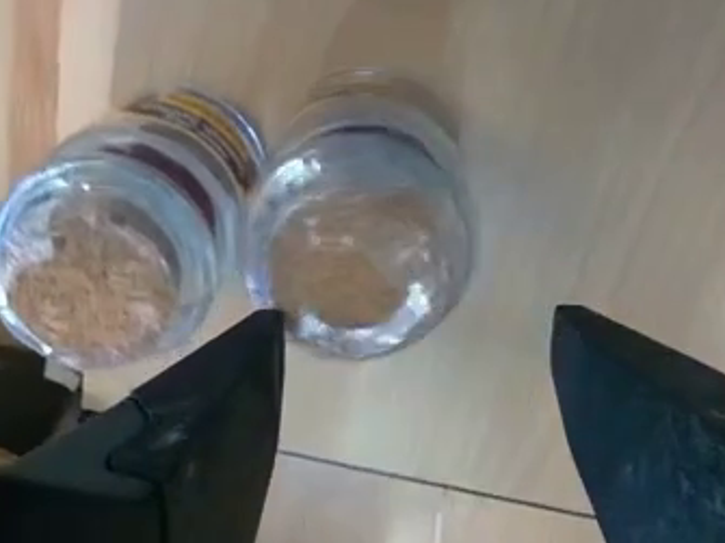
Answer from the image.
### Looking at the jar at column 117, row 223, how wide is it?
1.4 inches

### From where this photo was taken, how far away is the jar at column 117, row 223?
4.3 inches

